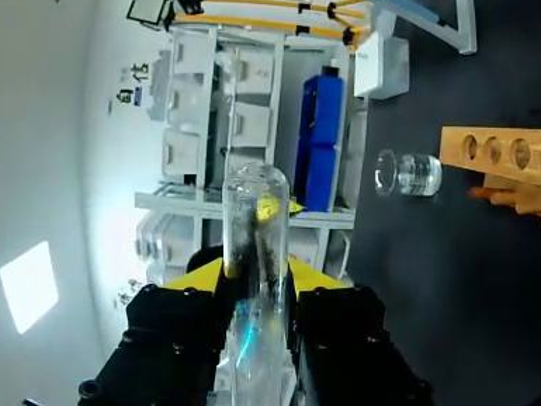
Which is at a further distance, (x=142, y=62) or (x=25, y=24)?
(x=142, y=62)

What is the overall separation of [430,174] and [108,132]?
8.303 feet

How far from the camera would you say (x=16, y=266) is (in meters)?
1.491

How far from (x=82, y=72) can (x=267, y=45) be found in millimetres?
1640

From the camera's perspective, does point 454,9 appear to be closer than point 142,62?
Yes

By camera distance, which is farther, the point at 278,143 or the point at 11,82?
the point at 278,143

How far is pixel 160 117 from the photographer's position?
7.265 ft

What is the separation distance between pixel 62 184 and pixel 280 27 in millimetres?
2119

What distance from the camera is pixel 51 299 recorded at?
1.928 metres

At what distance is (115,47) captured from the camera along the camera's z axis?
202.9 cm

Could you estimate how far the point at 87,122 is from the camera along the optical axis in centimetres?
220.3

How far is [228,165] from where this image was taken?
5.680ft

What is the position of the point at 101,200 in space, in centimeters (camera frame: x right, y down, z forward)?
(-152.9, 2.4, 240.1)

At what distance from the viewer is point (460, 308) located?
0.295 metres

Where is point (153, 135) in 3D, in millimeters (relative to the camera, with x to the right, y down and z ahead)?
(-959, -534, 2258)

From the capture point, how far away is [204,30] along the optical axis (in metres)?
1.617

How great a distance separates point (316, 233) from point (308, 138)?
0.678 meters

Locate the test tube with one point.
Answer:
(255, 318)
